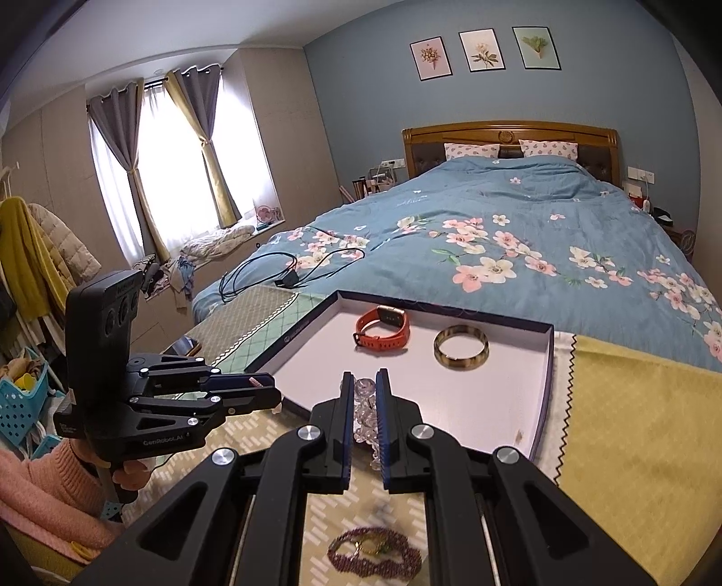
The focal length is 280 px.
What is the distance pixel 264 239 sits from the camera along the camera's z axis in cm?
236.0

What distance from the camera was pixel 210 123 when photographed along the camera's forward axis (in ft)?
6.04

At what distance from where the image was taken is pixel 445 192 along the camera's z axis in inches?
46.15

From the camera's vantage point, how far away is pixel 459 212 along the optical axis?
82.1 cm

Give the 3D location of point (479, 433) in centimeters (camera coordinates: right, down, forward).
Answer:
(10.0, 10.4, 20.6)

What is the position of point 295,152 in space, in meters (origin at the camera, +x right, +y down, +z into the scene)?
(-0.661, -1.570, 2.345)

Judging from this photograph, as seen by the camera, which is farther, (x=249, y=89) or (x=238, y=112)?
(x=238, y=112)

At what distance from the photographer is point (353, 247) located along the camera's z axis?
95.6 cm

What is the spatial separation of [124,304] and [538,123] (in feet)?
7.60

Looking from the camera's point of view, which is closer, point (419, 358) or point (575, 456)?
point (575, 456)

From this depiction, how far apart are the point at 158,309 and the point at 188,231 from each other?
831 mm

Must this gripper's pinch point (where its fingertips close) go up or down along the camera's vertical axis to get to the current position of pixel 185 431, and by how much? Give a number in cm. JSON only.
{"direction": "down", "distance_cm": 3.1}

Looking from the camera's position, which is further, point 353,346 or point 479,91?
point 479,91

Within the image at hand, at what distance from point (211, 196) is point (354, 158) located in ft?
4.88

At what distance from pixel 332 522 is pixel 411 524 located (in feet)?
0.20

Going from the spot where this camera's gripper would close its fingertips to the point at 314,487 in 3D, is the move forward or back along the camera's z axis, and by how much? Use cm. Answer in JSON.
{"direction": "back", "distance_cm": 6.5}

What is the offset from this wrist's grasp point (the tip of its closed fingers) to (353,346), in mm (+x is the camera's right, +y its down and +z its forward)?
(-12, 6, 211)

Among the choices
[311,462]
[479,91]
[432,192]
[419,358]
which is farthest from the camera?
[479,91]

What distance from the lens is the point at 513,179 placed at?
1328mm

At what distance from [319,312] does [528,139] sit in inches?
81.58

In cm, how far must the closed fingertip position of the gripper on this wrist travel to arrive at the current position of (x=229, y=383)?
12.3

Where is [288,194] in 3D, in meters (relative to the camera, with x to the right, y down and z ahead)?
(-0.709, -1.129, 2.425)

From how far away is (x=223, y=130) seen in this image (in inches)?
78.26

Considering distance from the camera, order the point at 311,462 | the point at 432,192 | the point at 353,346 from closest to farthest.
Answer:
the point at 311,462 < the point at 353,346 < the point at 432,192

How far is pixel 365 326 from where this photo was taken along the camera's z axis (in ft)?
1.21

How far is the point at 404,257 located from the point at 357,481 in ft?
1.71

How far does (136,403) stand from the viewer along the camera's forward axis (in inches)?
5.09
